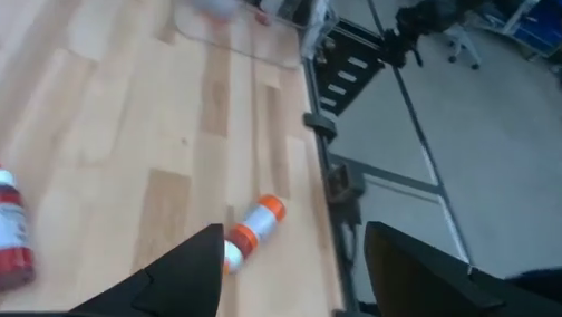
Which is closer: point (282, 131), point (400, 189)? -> point (282, 131)
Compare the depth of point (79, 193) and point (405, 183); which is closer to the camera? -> point (79, 193)
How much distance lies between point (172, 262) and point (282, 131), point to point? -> ~18.5 in
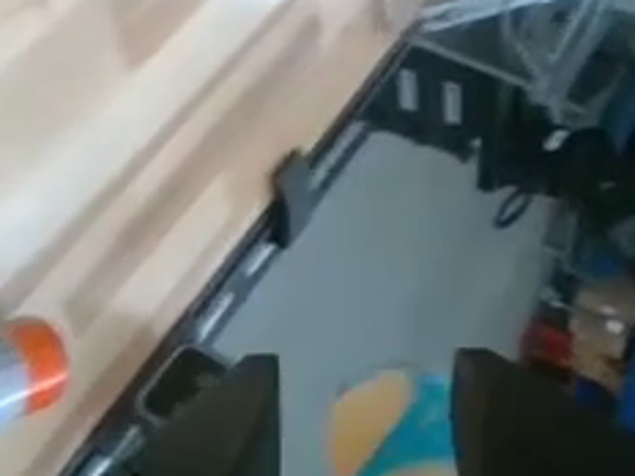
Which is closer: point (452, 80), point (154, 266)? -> point (154, 266)
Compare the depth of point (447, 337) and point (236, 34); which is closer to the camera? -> point (236, 34)
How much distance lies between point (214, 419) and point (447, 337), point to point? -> ~176.5 in
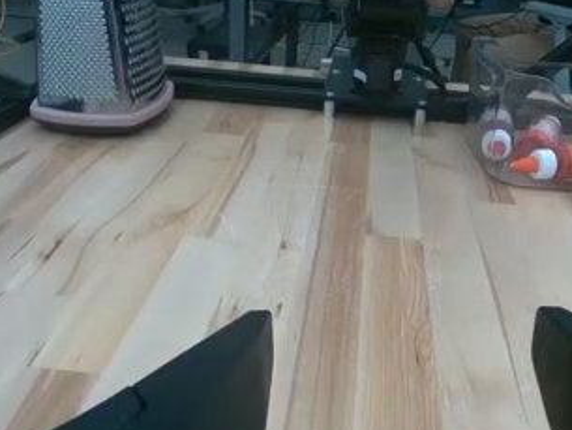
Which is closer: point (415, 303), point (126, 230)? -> point (415, 303)
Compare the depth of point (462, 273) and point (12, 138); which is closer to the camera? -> point (462, 273)
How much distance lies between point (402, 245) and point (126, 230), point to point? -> ~8.0 in
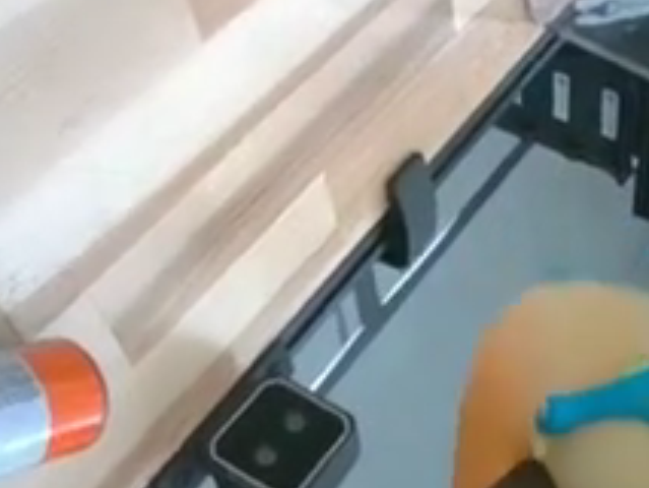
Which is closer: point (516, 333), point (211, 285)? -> point (516, 333)
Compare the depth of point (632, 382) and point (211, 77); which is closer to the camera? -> point (632, 382)
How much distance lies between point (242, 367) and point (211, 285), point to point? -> ~2.0 in
